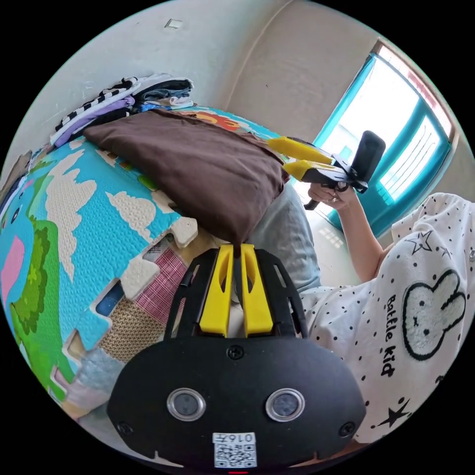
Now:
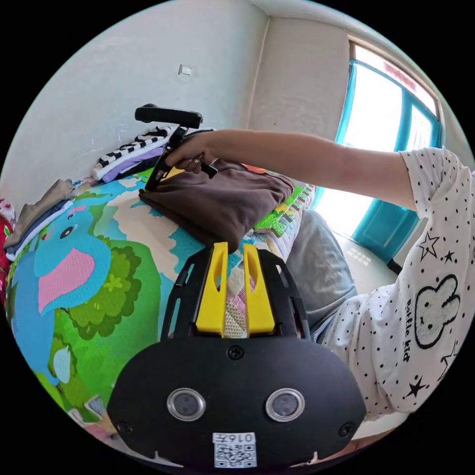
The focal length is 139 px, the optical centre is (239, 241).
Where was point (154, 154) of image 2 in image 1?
[111, 108]
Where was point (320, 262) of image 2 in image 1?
[284, 244]
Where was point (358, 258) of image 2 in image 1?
[330, 239]
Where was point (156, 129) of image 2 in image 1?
[121, 81]
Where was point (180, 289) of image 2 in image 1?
on the gripper
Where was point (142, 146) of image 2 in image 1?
[100, 101]
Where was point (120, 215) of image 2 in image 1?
[52, 186]
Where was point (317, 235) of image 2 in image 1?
[286, 212]
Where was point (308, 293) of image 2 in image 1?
hidden
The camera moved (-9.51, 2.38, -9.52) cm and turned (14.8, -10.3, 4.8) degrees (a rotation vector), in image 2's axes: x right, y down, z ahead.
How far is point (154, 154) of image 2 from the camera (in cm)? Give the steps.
In image 1: (111, 108)
Lens distortion: too large to triangulate
Depth by eye: about 65.7 cm
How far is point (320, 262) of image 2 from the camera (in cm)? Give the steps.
In image 1: (284, 244)
Lens distortion: too large to triangulate
Depth by eye: about 52.1 cm
